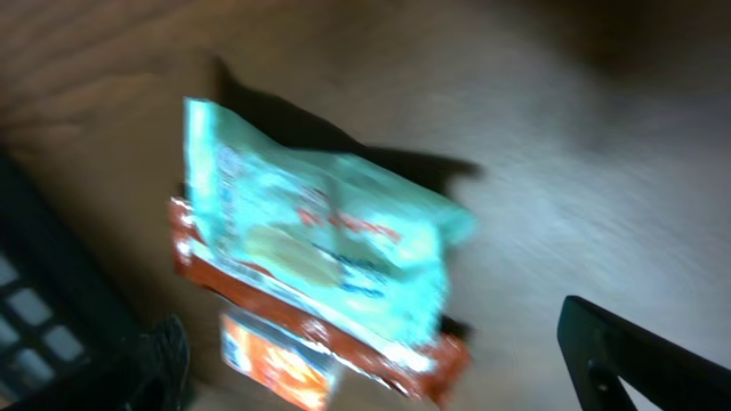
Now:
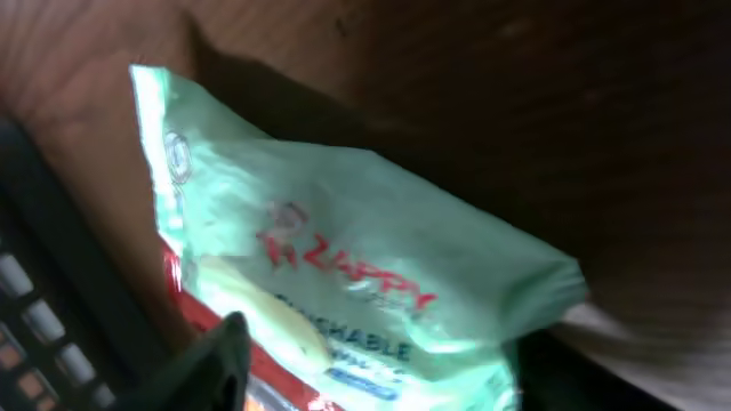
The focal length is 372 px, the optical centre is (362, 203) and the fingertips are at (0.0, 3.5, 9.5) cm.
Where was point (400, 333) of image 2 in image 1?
[384, 259]
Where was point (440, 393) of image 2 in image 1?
[406, 290]
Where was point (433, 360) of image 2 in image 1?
[402, 271]
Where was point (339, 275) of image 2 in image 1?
[347, 229]
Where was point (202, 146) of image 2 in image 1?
[253, 156]
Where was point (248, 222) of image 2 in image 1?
[288, 202]
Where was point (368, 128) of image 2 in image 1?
[356, 142]
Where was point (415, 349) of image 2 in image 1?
[392, 267]
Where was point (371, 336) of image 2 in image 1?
[368, 262]
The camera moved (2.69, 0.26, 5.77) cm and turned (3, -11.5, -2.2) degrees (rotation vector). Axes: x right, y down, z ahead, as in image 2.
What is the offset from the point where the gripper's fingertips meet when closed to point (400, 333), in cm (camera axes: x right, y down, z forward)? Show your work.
Match in image 1: (384, 259)
Lens distortion: small
With the camera's turn undone = (384, 259) rotated by (-3, 11.5, 2.2) degrees = (459, 284)
Disparity in x = 459 − 400 = 59 px
Pixels from centre = 459 − 362 = 97 px
Depth = (focal length × move right − pixels from centre × move ahead) / disparity = (372 × 2.69 − 97 × 5.77) / 59 = (1000.68 − 559.69) / 59 = 440.99 / 59 = 7.5 cm
Right of the camera = (x − centre x) × depth / focal length = (400 − 362) × 7.5 / 372 = 0.8 cm
Down from the camera = (y − centre y) × depth / focal length = (333 − 203) × 7.5 / 372 = 2.6 cm
From the fingertips = (right, down, depth) − fingertips = (0.8, 2.6, 7.5) − (0.0, 3.5, 9.5) = (0.8, -0.9, -2.0) cm
Is that point where the fingertips would close? maybe
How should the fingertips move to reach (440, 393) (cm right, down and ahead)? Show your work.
Match in image 1: (406, 290)
Lens distortion: small
With the camera's turn undone = (406, 290) rotated by (-3, 11.5, 2.2) degrees = (482, 319)
Disparity in y = 319 − 393 = -74 px
Pixels from centre = 319 − 203 = 116 px
Depth = (focal length × move down − pixels from centre × move ahead) / disparity = (372 × 0.26 − 116 × 5.77) / (-74) = (96.72 − 669.32) / (-74) = -572.6 / (-74) = 7.7 cm
Right of the camera = (x − centre x) × depth / focal length = (440 − 362) × 7.7 / 372 = 1.6 cm
Down from the camera = (y − centre y) × depth / focal length = (393 − 203) × 7.7 / 372 = 3.9 cm
From the fingertips = (right, down, depth) − fingertips = (1.6, 3.9, 7.7) − (0.0, 3.5, 9.5) = (1.6, 0.4, -1.8) cm
Is that point where the fingertips would close? yes
